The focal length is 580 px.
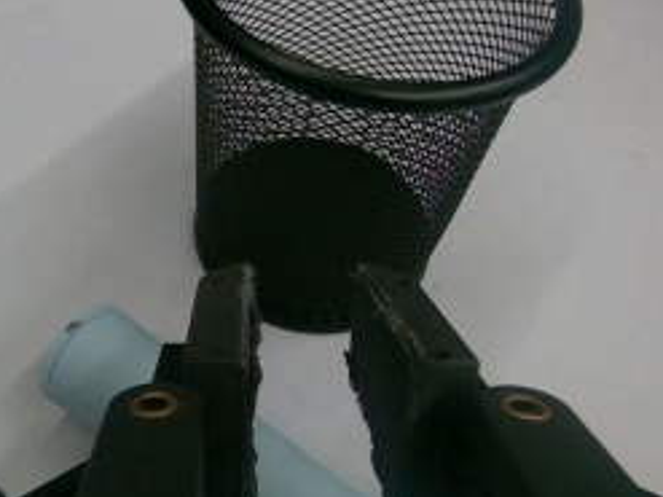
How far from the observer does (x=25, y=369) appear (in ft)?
0.533

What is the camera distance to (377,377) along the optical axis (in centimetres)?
9.3

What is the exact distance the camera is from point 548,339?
0.205m

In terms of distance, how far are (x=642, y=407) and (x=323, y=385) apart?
0.337ft

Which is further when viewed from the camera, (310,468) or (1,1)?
(1,1)

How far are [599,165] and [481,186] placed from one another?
56mm

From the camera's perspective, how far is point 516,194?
0.242 metres

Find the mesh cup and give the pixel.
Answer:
(355,127)

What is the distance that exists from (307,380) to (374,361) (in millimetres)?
88

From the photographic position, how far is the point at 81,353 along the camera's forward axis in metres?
0.138

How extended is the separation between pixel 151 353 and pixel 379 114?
0.268 ft

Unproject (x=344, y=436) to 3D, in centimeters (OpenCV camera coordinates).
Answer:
(0.4, 5.5, 17.1)

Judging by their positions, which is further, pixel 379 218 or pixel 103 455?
pixel 379 218

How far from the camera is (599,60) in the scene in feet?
0.996

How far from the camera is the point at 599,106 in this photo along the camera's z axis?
284mm

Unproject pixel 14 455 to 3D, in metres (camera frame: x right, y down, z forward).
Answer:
(-0.087, 0.057, 0.148)

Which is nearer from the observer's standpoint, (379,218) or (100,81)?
(379,218)

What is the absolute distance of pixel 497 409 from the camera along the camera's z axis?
0.239ft
